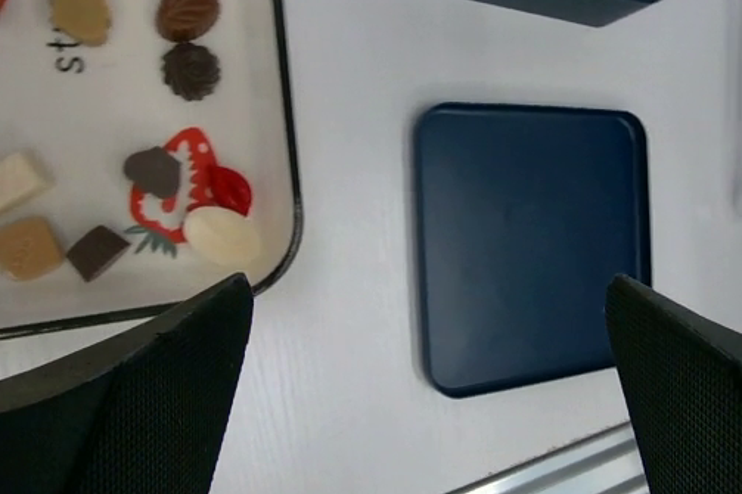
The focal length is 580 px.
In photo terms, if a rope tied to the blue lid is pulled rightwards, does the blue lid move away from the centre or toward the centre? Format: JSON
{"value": "away from the centre"}

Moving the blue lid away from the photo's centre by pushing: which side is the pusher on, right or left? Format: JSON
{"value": "left"}

